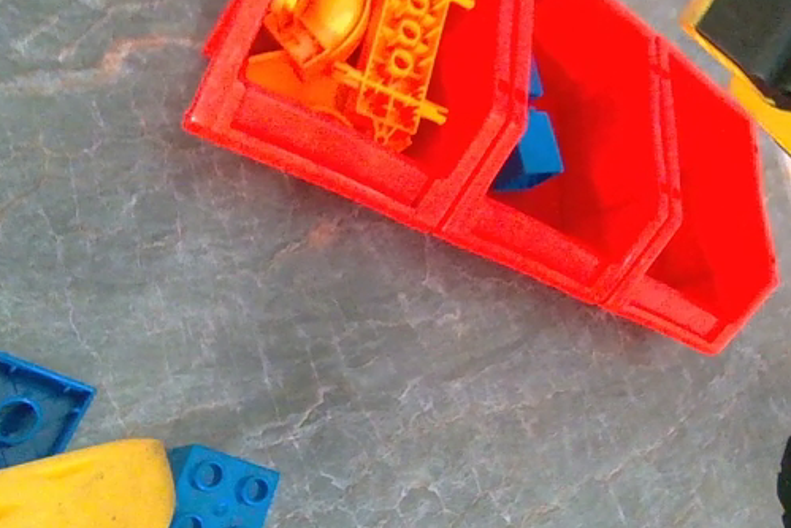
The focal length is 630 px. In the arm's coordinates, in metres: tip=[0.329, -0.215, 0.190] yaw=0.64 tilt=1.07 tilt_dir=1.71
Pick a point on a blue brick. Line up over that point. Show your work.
Blue brick: pixel (217, 503)
Spot straight below the gripper: (143, 498)
Offset right in the picture: about 0.012 m
Offset up in the picture: about -0.003 m
Picture right, in the arm's axes = (cos(yaw), sin(yaw)) = (cos(0.64), sin(0.64)) = (0.802, 0.597)
Picture up, in the arm's axes = (-sin(yaw), cos(yaw)) = (-0.597, 0.802)
Move = offset right * picture right + offset up * picture up = 0.012 * (0.802, 0.597) + (-0.003) * (-0.597, 0.802) = (0.011, 0.005) m
Target = tip + move = (0.329, -0.215) + (0.011, 0.005) = (0.340, -0.210) m
Distance to move = sqrt(0.011^2 + 0.005^2) = 0.012 m
Already lined up (within 0.02 m)? 0.012 < 0.02, so yes
